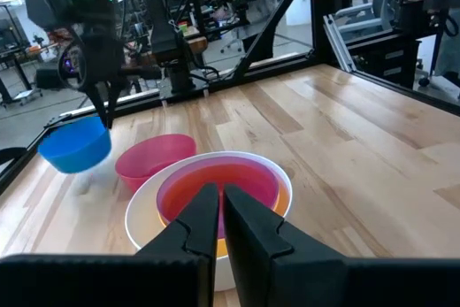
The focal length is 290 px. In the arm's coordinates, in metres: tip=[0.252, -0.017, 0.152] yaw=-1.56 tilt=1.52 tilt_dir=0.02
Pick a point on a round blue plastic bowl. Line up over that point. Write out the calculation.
Round blue plastic bowl: pixel (80, 154)
Going straight down, the gripper lands: below the picture
Error right in the picture ≈ -0.209 m
Error up in the picture ≈ 0.312 m
Picture right, in the arm's axes = (cos(yaw), sin(yaw)) = (cos(-1.56), sin(-1.56)) = (0.011, -1.000)
Picture up, in the arm's axes = (-sin(yaw), cos(yaw)) = (1.000, 0.011)
Move = error right * picture right + error up * picture up = -0.209 * (0.011, -1.000) + 0.312 * (1.000, 0.011) = (0.310, 0.212) m
Target = tip + move = (0.252, -0.017) + (0.310, 0.212) = (0.562, 0.195) m
Distance to move = sqrt(0.310^2 + 0.212^2) = 0.376 m
Lined up to begin with (within 0.02 m)? 0.376 >= 0.02, so no
